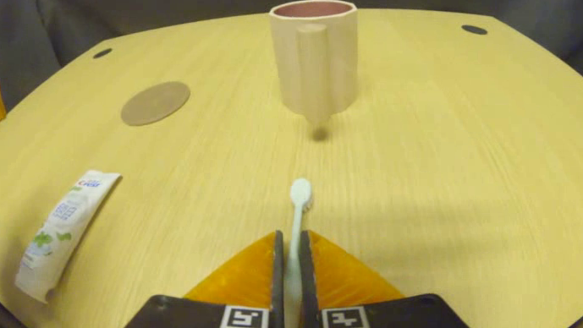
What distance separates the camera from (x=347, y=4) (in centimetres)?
19.4

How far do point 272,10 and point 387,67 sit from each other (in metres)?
0.170

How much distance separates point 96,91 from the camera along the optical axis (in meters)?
0.356

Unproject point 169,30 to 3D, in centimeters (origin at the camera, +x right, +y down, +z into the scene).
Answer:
(-30.6, -35.9, 53.9)

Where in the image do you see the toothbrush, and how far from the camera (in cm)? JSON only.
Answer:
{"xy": [301, 205], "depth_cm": 17.5}

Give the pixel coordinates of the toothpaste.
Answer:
[64,221]

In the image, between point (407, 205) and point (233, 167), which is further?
point (233, 167)

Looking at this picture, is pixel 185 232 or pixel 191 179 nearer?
pixel 185 232

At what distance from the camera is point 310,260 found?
0.124 metres

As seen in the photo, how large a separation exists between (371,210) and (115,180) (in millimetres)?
215

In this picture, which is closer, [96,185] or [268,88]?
[96,185]

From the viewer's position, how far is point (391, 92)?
10.20 inches

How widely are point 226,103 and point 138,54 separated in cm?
34.5

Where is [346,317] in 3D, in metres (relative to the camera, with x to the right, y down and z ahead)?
(0.017, 0.058, 0.074)

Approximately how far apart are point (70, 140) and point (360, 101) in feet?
1.188

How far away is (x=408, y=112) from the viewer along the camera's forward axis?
0.234 m

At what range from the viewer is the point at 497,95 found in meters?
0.232

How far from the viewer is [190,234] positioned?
0.174 metres

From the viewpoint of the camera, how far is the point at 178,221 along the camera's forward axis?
182 millimetres
